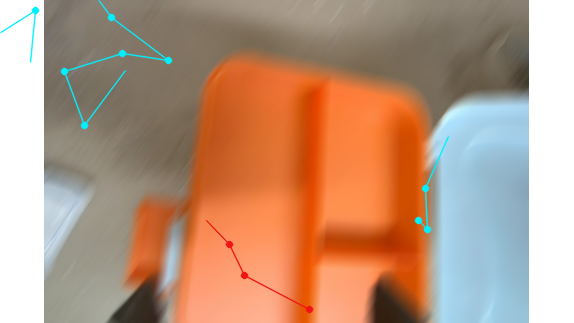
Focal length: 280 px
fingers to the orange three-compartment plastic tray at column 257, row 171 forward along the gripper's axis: 0.09 m
